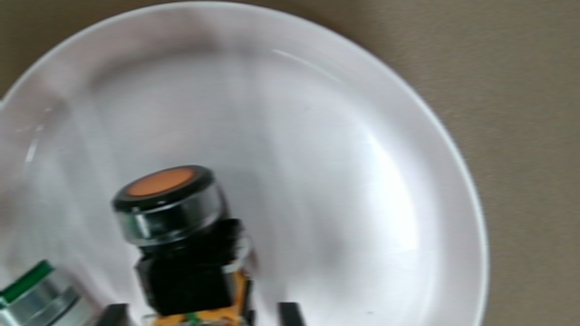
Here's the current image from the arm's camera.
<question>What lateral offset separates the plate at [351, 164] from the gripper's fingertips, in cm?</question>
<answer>right: 5</answer>
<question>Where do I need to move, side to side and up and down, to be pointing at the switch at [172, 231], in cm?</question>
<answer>left: 1 and up: 4</answer>
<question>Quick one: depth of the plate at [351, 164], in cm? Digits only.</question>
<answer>15</answer>
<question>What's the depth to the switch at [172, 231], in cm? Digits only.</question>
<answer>13</answer>
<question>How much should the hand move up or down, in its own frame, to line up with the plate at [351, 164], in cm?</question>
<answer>up: 6</answer>
